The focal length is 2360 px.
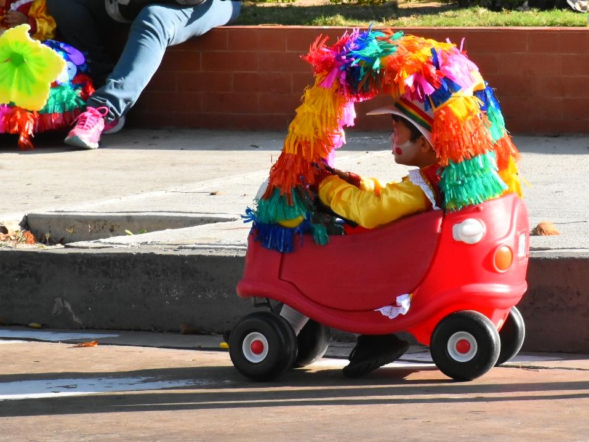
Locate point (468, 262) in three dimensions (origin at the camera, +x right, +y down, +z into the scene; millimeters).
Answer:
(647, 155, 8811)

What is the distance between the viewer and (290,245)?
30.5 ft

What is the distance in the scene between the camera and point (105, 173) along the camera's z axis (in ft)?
58.1

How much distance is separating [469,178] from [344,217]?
0.67 m

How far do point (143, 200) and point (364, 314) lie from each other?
609 cm

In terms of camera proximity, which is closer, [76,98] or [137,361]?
[137,361]

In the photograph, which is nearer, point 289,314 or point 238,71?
point 289,314

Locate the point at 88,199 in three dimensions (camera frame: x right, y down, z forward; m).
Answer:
(-1.35, -0.14, 15.46)

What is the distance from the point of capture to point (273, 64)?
2120 centimetres

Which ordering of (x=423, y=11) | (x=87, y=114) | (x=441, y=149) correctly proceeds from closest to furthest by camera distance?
(x=441, y=149) → (x=87, y=114) → (x=423, y=11)

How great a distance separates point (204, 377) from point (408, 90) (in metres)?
1.55

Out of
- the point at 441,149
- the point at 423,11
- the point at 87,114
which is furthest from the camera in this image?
the point at 423,11

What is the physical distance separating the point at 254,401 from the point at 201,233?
153 inches

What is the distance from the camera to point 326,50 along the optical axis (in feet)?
30.1

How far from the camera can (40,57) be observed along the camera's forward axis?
1994 centimetres

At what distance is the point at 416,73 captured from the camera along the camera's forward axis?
8890mm

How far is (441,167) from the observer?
9015mm

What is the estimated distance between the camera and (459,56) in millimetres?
9147

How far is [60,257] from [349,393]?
3330 mm

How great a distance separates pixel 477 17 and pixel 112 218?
982 cm

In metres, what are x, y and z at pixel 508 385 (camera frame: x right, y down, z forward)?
(0.81, 0.62, 8.91)

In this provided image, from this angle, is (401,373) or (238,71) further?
(238,71)

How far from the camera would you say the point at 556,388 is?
879 centimetres
